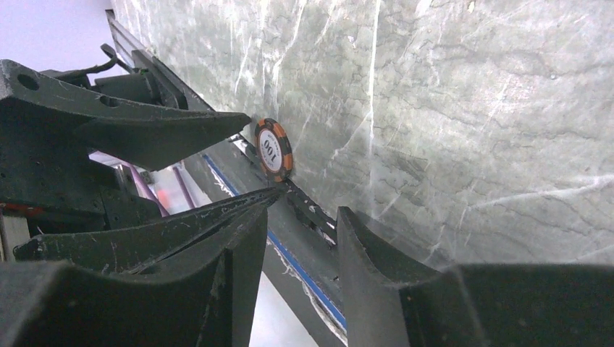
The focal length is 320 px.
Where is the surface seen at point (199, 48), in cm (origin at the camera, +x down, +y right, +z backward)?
(-10.0, -9.1, -25.2)

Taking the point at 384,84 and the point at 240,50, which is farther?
the point at 240,50

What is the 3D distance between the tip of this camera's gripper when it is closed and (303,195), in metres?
0.035

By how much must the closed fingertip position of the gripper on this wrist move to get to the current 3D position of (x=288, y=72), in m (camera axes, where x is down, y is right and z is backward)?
(-0.069, -0.007, -0.010)

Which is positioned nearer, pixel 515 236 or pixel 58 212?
pixel 515 236

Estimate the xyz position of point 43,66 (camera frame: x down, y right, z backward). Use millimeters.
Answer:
(-184, -471, -542)

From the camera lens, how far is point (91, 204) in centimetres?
15.1

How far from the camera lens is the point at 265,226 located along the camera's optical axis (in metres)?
0.146

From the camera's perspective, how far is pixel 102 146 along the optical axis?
0.168m

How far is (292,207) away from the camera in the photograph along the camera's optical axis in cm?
20.2

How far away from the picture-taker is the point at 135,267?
0.125 metres

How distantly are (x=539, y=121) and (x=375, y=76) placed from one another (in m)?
0.055

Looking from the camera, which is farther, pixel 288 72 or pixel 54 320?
pixel 288 72

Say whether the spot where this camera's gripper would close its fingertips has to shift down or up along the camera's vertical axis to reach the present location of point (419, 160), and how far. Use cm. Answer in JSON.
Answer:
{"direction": "up", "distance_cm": 2.3}

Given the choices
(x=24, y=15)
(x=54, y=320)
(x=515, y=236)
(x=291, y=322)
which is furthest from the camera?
(x=24, y=15)

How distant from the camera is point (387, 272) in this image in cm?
7.1

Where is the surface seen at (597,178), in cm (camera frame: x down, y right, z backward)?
(0.1, 6.5, -7.1)

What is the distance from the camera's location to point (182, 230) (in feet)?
0.477

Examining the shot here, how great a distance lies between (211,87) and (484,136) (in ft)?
0.721

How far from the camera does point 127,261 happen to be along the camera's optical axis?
0.125m

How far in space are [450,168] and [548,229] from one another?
0.031 m

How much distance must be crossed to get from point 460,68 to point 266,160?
138mm

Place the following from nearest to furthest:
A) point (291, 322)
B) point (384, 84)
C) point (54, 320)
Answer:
point (54, 320), point (384, 84), point (291, 322)

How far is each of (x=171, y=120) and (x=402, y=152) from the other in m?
0.128

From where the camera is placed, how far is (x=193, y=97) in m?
0.297

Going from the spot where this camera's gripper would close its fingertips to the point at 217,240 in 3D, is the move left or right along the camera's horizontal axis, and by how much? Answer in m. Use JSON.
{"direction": "left", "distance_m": 0.024}
